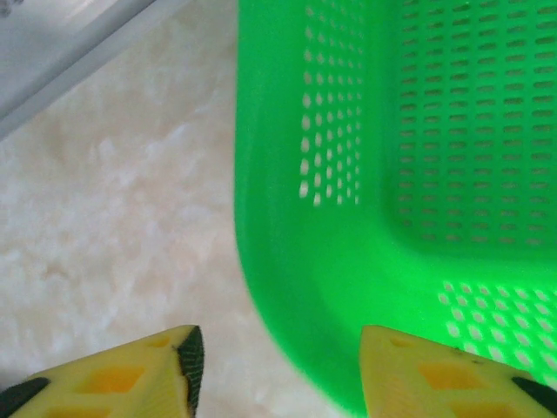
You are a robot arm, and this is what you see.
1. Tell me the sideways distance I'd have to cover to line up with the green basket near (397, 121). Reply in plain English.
Compared with the fingertips, the green basket near (397, 121) sits off to the side by 6.2 cm to the right.
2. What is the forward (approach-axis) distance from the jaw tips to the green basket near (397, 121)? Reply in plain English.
Projected onto the approach axis, the distance from the fingertips to the green basket near (397, 121) comes to 11.2 cm.
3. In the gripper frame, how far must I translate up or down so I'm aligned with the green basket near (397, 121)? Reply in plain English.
The up/down offset of the green basket near (397, 121) from the tool axis, in the gripper's own frame, is 3.8 cm up.
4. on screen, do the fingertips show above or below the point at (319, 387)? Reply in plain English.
The fingertips appear above the point at (319, 387) in the shot.
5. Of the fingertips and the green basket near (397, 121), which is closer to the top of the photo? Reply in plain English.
The green basket near (397, 121) is nearer the top of the photo than the fingertips.
